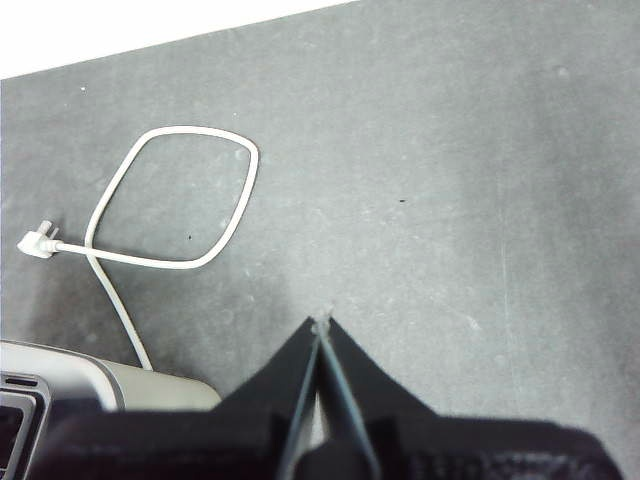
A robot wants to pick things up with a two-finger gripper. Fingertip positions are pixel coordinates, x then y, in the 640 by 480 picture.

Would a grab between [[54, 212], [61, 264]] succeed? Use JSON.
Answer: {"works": true}

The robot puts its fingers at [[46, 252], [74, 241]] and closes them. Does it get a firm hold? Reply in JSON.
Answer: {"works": false, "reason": "finger_hits_object"}

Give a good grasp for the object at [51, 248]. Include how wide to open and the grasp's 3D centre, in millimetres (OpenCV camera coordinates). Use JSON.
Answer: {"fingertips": [[56, 261], [64, 232]], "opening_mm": 33, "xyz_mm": [-289, 9, 490]}

